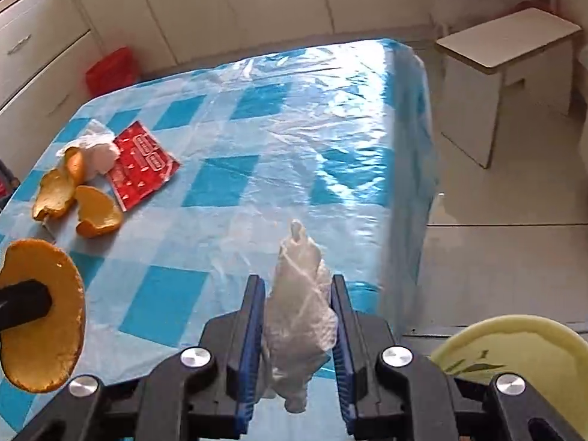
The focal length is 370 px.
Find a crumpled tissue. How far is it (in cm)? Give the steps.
Position in the image: (300, 312)
Edge pixels: (263, 315), (337, 318)
Apparent span = √((337 − 263)² + (318 − 315)²) = 74 px
Actual span ≈ 2.0 cm
Distance from the camera = focal length × actual span ÷ apparent span = 370 × 2.0 ÷ 74 = 10.0 cm
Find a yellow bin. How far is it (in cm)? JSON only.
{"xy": [537, 366], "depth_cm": 32.2}
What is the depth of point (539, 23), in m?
0.669
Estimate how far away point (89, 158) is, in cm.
36.4
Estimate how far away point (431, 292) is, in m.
0.622
